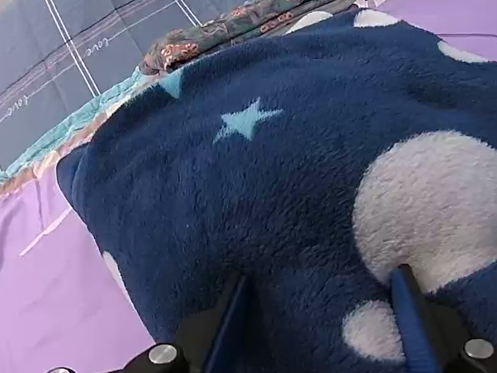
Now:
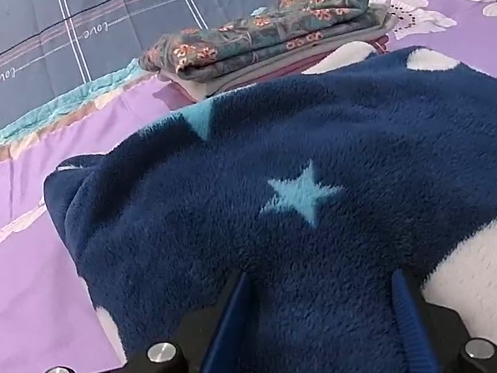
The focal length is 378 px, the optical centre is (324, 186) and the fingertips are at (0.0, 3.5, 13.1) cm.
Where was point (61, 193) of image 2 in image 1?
[67, 171]
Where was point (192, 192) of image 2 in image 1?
[165, 138]
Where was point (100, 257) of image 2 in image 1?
[101, 208]
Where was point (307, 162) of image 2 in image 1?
[255, 98]
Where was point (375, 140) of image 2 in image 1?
[315, 80]
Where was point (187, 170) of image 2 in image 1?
[162, 124]
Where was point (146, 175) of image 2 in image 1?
[130, 133]
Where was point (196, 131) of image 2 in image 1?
[169, 93]
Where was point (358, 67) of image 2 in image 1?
[310, 29]
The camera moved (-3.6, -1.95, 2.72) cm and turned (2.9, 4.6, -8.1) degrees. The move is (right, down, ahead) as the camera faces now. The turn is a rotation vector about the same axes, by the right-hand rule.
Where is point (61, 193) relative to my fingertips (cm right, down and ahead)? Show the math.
Same point in image 1: (67, 171)
Lens distortion: too large to triangulate
Depth by eye ≈ 17.4 cm
Right of the camera ≈ -14.7 cm
Down from the camera ≈ 0.4 cm
Offset = (right, down, depth) − fingertips = (-14.7, 0.4, 17.4) − (0.0, 3.5, 13.1) = (-14.7, -3.1, 4.3) cm
Between the fingers? no
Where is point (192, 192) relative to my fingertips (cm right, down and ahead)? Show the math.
Same point in image 1: (165, 138)
Lens distortion: too large to triangulate
Depth by eye ≈ 14.0 cm
Right of the camera ≈ -5.1 cm
Down from the camera ≈ 0.2 cm
Offset = (right, down, depth) − fingertips = (-5.1, 0.2, 14.0) − (0.0, 3.5, 13.1) = (-5.1, -3.3, 0.9) cm
Between the fingers? no
